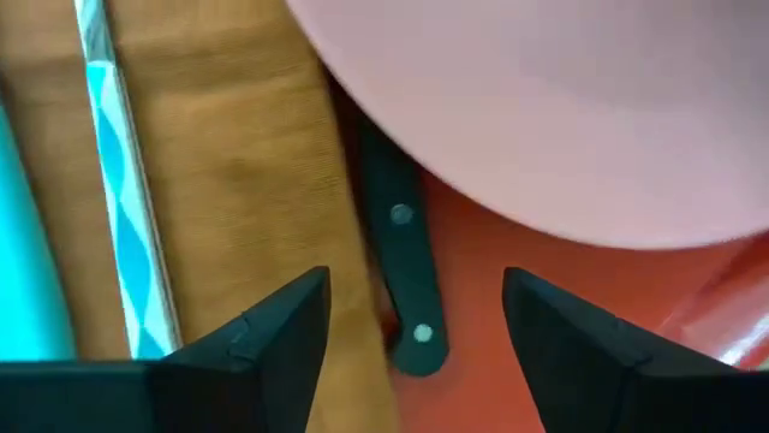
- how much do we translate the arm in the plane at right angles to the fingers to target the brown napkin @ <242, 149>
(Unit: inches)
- Approximately 2.0 inches to the left and 1.5 inches up.
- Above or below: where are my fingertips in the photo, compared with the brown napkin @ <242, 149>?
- In the photo, the fingertips are below the brown napkin @ <242, 149>.
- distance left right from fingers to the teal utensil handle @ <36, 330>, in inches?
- My estimate is 4.4 inches to the left.
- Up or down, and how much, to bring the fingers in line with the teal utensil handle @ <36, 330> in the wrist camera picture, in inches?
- Just 0.5 inches down.
